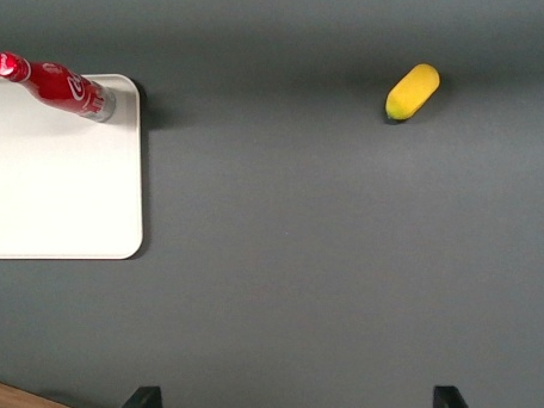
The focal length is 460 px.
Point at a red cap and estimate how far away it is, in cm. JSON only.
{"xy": [10, 66], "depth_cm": 48.0}
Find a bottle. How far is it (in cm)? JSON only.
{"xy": [57, 87], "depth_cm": 54.1}
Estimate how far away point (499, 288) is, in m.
0.66
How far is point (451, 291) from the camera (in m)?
0.66
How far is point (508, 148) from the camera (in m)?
0.65
